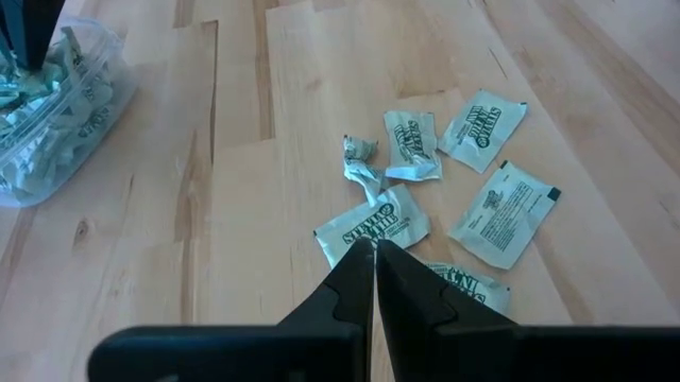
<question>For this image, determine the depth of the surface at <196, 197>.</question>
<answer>approx. 215 mm</answer>
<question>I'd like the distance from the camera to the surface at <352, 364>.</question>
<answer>approx. 36 mm</answer>
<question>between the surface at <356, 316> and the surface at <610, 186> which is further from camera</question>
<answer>the surface at <610, 186></answer>
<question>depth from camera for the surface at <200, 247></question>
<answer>approx. 197 mm</answer>
